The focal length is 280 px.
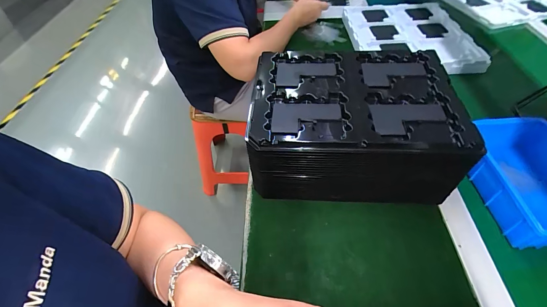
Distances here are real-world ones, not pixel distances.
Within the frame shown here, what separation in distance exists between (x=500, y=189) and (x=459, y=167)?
10.4cm

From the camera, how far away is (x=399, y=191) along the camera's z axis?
0.40m

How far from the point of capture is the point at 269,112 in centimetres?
38.3

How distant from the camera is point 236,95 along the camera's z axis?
84.7cm

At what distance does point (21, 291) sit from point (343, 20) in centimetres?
93.4

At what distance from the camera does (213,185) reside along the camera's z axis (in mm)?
1253

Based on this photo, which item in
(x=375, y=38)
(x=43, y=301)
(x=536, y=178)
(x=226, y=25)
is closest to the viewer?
(x=43, y=301)

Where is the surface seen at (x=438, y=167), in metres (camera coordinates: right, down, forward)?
(0.210, 0.018, 0.353)

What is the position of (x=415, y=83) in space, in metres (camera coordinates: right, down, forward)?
(0.212, -0.105, 0.413)

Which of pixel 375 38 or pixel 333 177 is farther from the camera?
pixel 375 38

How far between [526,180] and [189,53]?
77.2cm

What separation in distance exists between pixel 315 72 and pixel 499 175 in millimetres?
309

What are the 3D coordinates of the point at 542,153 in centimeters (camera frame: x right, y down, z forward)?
(41.8, 0.0, 42.9)

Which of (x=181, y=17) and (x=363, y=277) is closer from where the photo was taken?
(x=363, y=277)

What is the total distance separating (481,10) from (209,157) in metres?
1.06

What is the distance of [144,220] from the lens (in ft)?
1.12

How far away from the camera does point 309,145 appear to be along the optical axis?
347 mm

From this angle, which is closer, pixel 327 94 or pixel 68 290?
pixel 68 290

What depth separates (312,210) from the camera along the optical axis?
430 millimetres

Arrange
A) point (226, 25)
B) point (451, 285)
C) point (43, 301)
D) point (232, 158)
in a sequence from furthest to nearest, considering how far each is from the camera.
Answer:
1. point (232, 158)
2. point (226, 25)
3. point (451, 285)
4. point (43, 301)

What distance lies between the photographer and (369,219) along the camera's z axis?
420 mm

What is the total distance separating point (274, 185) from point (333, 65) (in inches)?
8.63

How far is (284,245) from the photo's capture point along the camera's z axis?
15.67 inches
